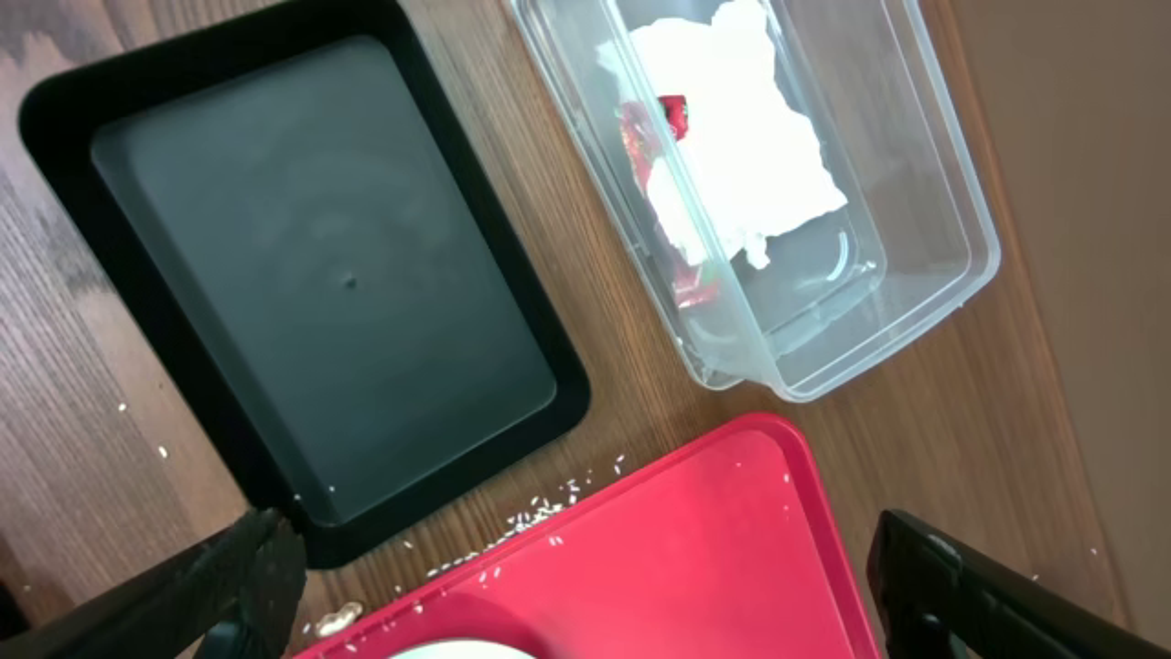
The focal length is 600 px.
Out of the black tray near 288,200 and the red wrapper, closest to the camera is the black tray.
